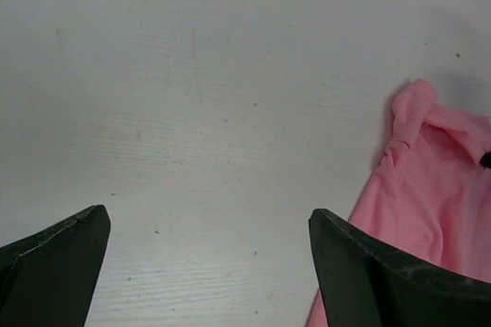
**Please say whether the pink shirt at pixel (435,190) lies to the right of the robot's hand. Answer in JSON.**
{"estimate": true}

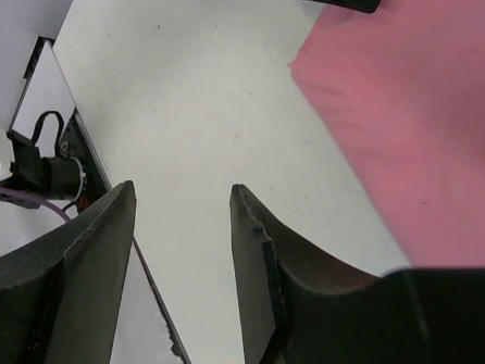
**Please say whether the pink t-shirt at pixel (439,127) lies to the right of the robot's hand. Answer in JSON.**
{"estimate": true}

